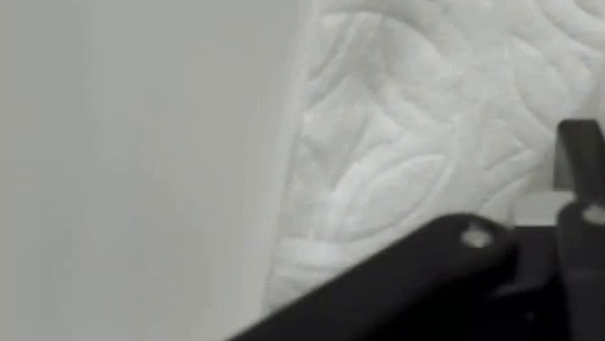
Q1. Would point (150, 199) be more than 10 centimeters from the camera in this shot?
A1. yes

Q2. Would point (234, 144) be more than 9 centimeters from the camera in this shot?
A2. yes

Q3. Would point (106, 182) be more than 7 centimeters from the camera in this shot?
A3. yes

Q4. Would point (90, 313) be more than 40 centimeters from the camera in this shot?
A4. no

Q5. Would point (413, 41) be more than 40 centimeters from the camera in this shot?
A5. no

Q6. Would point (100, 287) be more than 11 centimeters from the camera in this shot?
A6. yes

